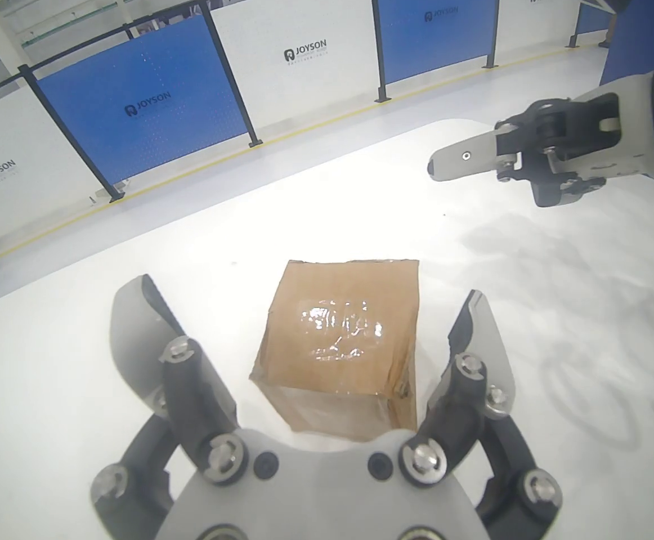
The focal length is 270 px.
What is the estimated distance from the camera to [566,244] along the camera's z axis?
24.0cm

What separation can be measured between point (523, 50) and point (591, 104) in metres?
4.210

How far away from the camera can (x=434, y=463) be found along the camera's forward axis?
56 mm

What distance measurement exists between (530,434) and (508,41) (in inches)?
163.26

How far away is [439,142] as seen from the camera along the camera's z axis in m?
0.450

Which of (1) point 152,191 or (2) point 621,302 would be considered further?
(1) point 152,191

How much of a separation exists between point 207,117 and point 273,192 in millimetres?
2543

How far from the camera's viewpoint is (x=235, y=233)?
378mm

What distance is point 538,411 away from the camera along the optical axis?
15.4 cm

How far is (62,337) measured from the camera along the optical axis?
299mm

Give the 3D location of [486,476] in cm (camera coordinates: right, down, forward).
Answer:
(8.8, 11.3, 13.7)

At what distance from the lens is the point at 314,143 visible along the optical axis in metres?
2.479

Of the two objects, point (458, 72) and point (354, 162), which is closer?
point (354, 162)

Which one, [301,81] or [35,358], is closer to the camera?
[35,358]

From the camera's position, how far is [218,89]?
7.612 feet

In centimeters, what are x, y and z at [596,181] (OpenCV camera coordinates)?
(17.1, -5.7, 16.2)

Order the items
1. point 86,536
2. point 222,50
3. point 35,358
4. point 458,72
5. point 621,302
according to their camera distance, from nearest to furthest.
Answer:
point 86,536, point 621,302, point 35,358, point 222,50, point 458,72

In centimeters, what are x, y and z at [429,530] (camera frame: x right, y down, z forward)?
(2.0, 5.0, 4.7)

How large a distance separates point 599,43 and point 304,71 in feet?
11.964

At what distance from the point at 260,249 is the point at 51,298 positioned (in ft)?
1.067

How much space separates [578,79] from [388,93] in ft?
5.685

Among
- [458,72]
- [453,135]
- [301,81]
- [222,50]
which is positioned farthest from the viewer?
[458,72]

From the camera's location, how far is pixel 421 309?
0.738ft
